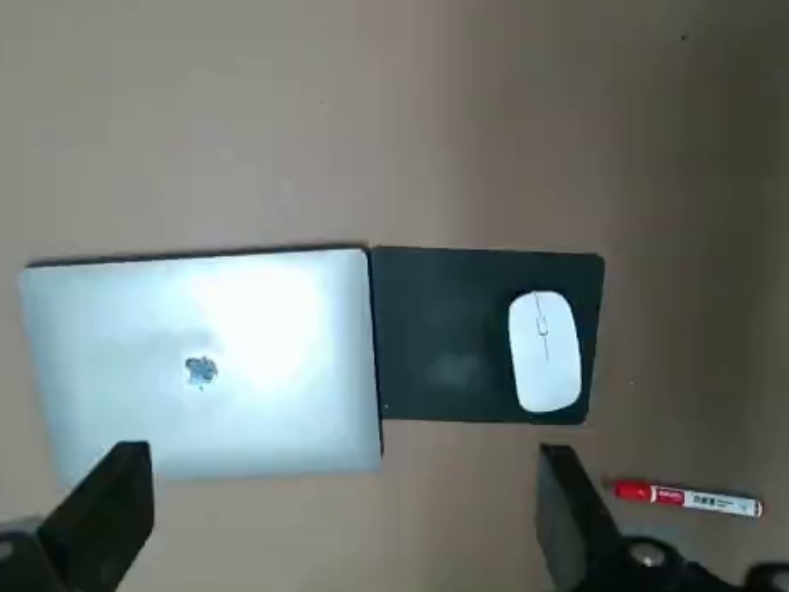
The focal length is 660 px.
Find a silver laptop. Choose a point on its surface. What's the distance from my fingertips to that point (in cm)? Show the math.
Where the fingertips would meet: at (349, 451), depth ≈ 15.6 cm
Silver laptop: at (233, 363), depth ≈ 58.0 cm
Forward = object depth - fingertip depth = 58.0 - 15.6 = 42.4 cm
Right of the fingertips ≈ -12.5 cm
Down from the fingertips ≈ 6.0 cm
Total distance = √(forward² + right² + down²) = √(42.4² + (-12.5)² + 6.0²) = 44.6 cm
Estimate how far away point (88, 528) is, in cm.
11.1
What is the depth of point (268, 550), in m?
0.635
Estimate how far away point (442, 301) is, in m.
0.579
